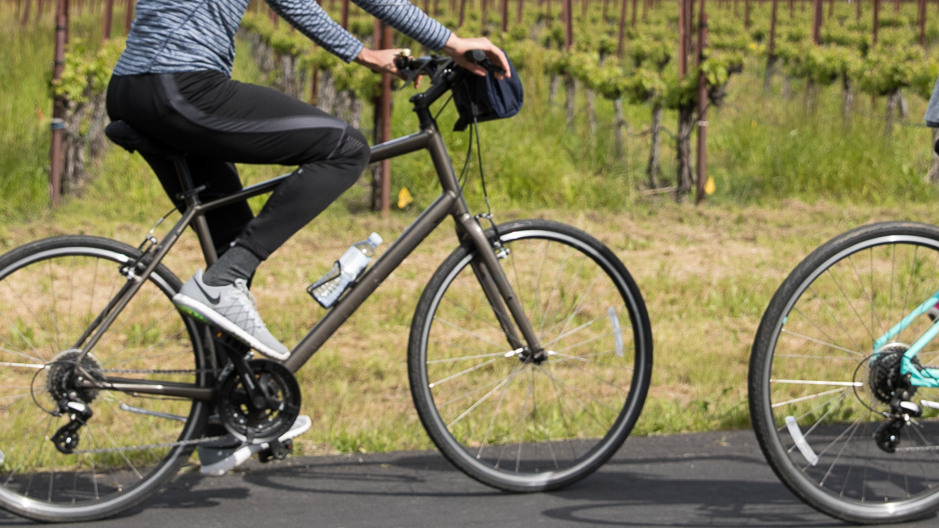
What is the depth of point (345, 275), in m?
5.141
